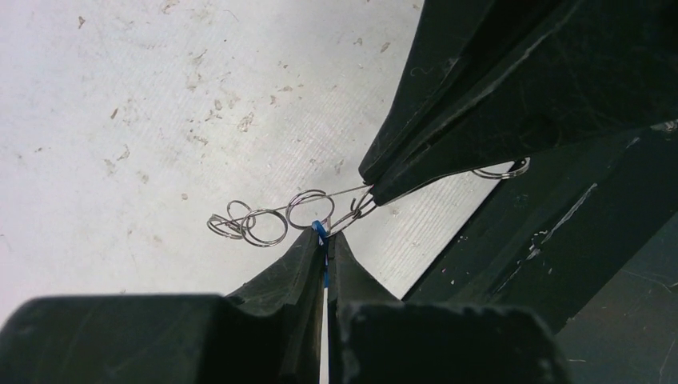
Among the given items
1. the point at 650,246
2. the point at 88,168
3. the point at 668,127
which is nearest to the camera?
the point at 668,127

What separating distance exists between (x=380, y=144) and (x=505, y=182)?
24.2 centimetres

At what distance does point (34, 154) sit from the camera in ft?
1.206

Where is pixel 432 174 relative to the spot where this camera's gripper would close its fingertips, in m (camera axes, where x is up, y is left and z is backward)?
(0.024, -0.034, 0.045)

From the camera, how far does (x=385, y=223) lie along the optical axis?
1.101ft

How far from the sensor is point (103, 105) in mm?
349

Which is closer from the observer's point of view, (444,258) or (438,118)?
(438,118)

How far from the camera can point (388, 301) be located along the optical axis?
76 millimetres

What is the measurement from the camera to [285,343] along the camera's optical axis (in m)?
0.059

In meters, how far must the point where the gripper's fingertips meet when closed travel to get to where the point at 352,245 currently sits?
0.197

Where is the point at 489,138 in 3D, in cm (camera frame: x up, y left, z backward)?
(1.3, -3.5, -7.9)

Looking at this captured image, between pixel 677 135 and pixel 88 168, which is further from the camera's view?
pixel 88 168

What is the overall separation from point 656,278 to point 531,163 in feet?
0.515

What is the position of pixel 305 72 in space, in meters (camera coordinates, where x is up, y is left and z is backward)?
(0.115, 0.030, -0.321)

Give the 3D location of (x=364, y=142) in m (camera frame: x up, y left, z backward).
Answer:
(0.050, -0.026, -0.325)

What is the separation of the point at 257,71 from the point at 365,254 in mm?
205

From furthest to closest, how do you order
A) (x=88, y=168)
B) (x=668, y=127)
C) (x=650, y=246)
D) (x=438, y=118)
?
1. (x=88, y=168)
2. (x=650, y=246)
3. (x=668, y=127)
4. (x=438, y=118)

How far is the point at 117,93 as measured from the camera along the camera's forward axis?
1.133 feet

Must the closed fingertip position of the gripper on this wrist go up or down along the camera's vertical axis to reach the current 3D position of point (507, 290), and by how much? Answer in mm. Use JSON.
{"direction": "down", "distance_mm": 74}

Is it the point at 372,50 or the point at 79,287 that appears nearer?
the point at 372,50

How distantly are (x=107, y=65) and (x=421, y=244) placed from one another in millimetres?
358

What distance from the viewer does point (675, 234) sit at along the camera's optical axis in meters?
0.305

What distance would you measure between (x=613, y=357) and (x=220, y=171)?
42.4 centimetres

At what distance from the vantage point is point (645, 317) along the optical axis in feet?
1.050

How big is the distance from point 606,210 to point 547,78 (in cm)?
32.4

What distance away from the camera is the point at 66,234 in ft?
1.245

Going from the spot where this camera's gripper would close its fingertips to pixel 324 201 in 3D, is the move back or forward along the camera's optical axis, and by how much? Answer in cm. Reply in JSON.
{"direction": "forward", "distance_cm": 18.9}
